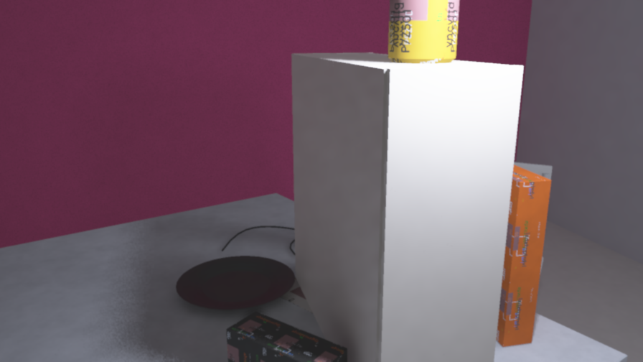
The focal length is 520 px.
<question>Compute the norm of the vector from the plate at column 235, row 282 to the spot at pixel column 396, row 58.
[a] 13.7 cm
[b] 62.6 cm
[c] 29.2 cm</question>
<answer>[b]</answer>
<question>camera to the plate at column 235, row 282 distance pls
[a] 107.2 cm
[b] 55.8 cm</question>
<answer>[a]</answer>
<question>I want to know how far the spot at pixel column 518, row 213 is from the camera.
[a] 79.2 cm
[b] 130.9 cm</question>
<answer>[a]</answer>
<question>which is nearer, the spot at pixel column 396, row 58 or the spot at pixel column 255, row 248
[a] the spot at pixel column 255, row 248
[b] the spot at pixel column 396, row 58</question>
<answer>[b]</answer>
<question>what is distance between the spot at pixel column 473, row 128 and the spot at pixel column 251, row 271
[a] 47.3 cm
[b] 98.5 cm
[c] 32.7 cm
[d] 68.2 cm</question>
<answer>[d]</answer>
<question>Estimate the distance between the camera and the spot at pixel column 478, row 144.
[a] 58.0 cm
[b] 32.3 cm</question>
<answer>[a]</answer>
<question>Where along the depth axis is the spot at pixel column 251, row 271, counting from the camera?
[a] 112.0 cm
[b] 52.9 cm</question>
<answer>[a]</answer>
